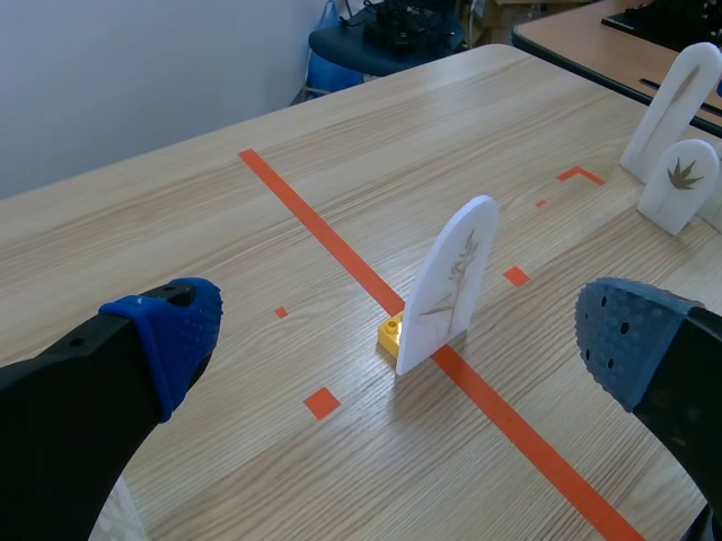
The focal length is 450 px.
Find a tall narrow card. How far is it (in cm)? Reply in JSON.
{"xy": [677, 106], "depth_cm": 46.4}
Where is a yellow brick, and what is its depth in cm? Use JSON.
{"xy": [390, 333], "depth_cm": 34.6}
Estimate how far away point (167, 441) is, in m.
0.303
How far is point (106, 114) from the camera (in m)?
1.152
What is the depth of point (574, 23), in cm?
85.9
